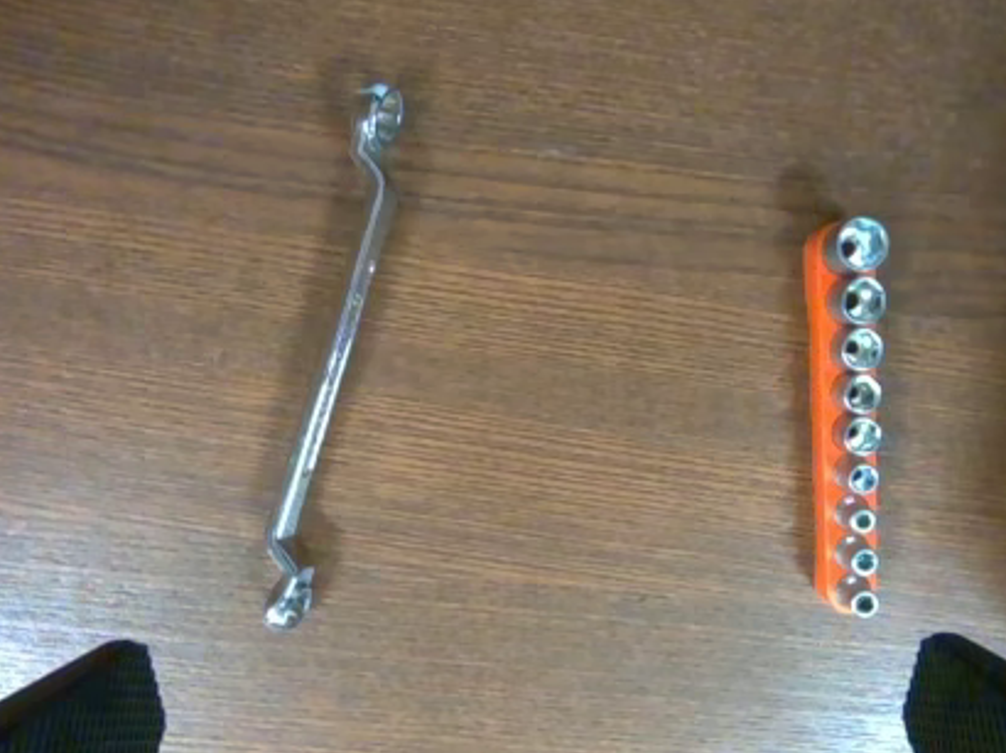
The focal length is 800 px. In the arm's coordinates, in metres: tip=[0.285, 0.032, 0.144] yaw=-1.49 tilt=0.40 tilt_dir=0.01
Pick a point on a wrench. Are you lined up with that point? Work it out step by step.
Wrench: pixel (376, 128)
Where the gripper would land: (519, 480)
Gap right in the image: about -0.043 m
Gap up in the image: about 0.104 m
Image right, in the arm's axes = (cos(yaw), sin(yaw)) = (cos(-1.49), sin(-1.49)) = (0.081, -0.997)
Image up, in the arm's axes = (-sin(yaw), cos(yaw)) = (0.997, 0.081)
Move = gap right * image right + gap up * image up = -0.043 * (0.081, -0.997) + 0.104 * (0.997, 0.081) = (0.100, 0.051) m
New position = tip + move = (0.285, 0.032) + (0.100, 0.051) = (0.385, 0.083) m
Length of the move = sqrt(0.100^2 + 0.051^2) = 0.112 m
Lined up (within 0.02 m)? 0.112 >= 0.02, so no
